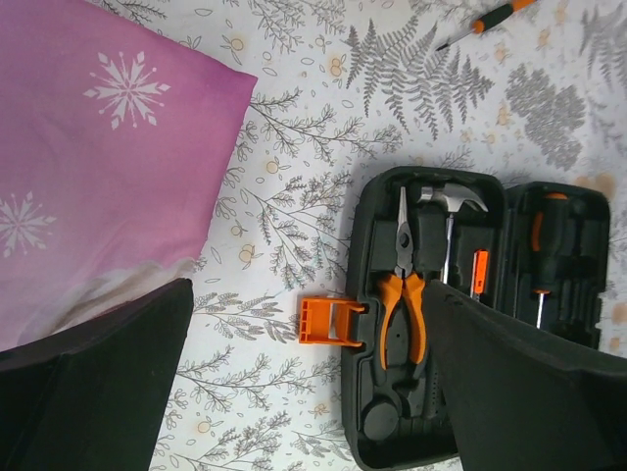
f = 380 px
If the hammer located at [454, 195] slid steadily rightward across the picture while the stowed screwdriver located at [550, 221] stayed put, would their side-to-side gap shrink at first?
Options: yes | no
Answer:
yes
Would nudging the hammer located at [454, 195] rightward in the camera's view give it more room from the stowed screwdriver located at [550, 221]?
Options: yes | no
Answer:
no
